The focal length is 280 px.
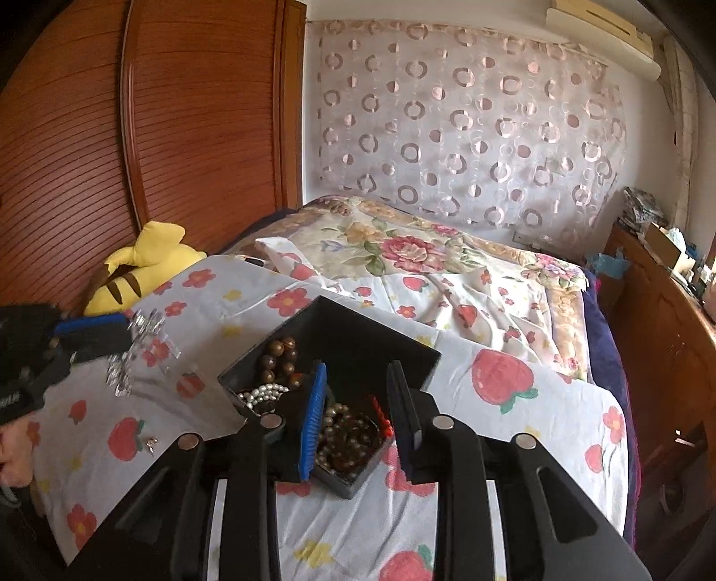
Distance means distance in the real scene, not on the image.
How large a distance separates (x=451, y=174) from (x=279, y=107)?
4.058 ft

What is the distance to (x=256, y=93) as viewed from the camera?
841mm

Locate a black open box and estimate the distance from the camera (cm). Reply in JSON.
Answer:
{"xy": [415, 352], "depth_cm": 22.0}

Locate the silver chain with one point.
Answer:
(134,349)

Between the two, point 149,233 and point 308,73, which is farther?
point 308,73

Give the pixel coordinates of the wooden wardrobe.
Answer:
(134, 156)

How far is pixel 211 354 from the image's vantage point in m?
0.27

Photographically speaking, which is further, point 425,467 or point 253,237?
point 253,237

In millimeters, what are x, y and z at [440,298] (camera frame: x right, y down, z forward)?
(246, -9, 791)

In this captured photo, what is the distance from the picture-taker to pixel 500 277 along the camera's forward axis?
0.91 m

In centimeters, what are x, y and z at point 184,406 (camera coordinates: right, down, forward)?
(-16.8, 10.2, 21.6)

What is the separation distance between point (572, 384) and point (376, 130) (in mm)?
2000

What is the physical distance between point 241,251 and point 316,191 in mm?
1520

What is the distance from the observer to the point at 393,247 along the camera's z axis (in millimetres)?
1045

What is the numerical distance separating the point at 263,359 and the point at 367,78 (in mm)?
2083

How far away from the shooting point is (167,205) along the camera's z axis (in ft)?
2.35

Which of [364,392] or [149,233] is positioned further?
[149,233]

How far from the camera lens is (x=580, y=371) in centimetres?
57.4

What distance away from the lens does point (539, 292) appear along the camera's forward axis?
2.844ft

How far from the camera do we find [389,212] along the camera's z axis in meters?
1.29
